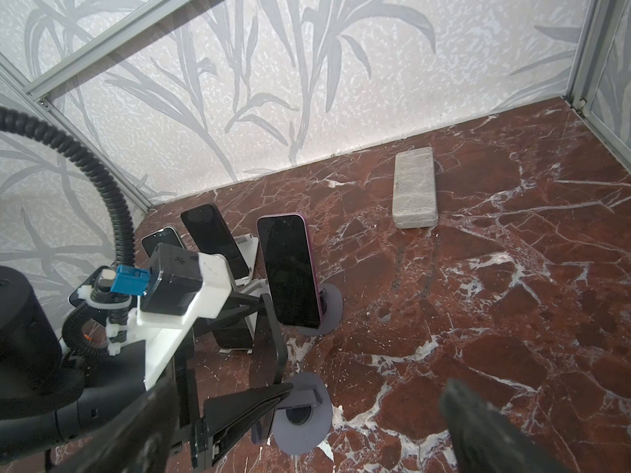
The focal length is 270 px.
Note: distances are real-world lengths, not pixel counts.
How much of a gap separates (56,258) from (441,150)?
1.000m

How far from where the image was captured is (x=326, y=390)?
13.41 inches

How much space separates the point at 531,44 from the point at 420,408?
613mm

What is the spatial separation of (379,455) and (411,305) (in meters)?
0.168

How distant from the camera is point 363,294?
0.406 metres

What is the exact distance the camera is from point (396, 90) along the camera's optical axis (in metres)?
0.586

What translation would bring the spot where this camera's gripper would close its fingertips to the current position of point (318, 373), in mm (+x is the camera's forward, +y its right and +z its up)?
(262, 6, -121)

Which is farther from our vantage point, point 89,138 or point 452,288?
point 89,138

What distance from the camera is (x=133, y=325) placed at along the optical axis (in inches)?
7.10

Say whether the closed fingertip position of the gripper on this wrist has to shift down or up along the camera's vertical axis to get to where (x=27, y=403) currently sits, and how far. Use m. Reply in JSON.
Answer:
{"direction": "down", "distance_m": 0.038}

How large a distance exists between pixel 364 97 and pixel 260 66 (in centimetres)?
24.0

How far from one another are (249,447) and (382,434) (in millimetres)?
168

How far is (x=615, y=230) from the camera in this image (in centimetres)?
33.7

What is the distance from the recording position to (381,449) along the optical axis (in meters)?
0.285

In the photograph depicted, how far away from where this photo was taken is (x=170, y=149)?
0.776 m

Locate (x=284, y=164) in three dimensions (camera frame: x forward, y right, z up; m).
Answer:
(0.758, -0.090, 0.191)

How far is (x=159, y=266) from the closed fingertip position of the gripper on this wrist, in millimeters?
111

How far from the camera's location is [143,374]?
0.181 metres

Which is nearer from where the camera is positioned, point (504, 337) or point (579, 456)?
point (579, 456)

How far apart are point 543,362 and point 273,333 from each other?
11.18 inches

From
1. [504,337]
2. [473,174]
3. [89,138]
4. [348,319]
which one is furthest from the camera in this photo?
[89,138]

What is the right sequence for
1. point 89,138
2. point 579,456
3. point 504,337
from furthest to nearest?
1. point 89,138
2. point 504,337
3. point 579,456

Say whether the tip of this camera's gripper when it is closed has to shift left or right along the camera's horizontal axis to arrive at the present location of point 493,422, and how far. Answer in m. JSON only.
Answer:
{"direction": "right", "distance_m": 0.050}

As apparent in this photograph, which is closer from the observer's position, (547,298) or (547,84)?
(547,298)

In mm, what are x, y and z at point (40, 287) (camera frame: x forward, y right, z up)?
(666, -716, -124)

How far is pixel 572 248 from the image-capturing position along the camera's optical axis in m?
0.342

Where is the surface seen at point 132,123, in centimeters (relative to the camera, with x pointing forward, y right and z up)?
(72.7, -51.1, 29.5)
